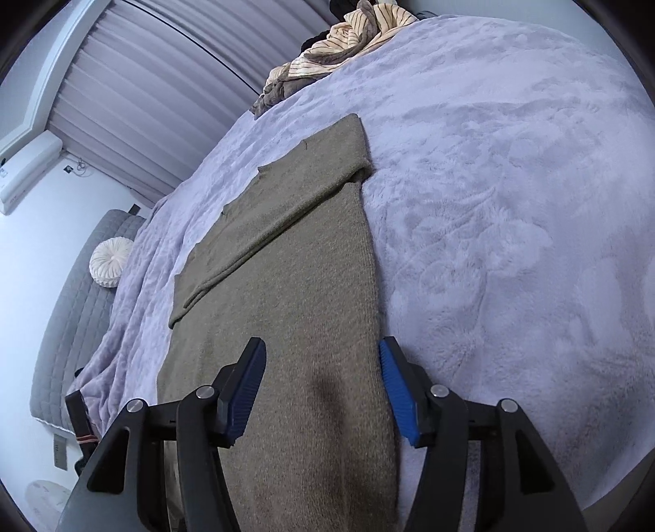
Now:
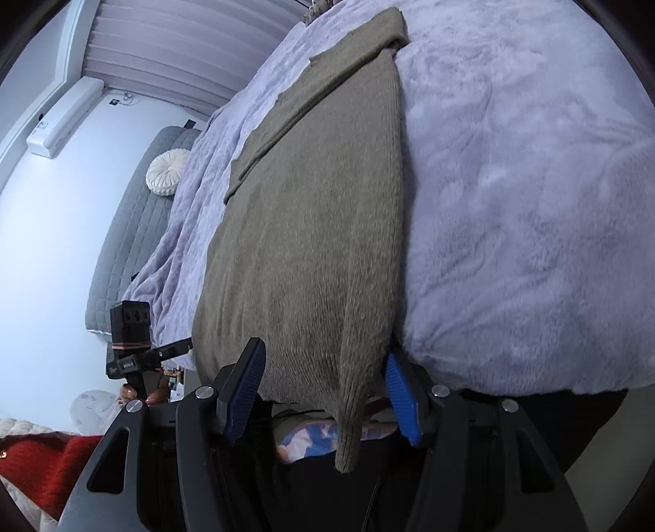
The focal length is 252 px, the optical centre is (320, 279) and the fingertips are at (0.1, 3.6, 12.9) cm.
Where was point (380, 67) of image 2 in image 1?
[344, 210]
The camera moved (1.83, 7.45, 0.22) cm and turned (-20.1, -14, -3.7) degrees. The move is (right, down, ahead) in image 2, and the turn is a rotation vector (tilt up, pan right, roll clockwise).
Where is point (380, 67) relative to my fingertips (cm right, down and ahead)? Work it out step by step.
Match in image 1: (344, 210)
Lens distortion: too large to triangulate
Depth by eye ~ 16.6 cm
Right of the camera ~ 5.5 cm
Down from the camera ~ -19.6 cm
From the fingertips = (right, down, depth) - fingertips = (5.5, -19.6, 16.6) - (0.1, 3.6, 12.9) = (5.4, -23.2, 3.7) cm
Between the fingers? no
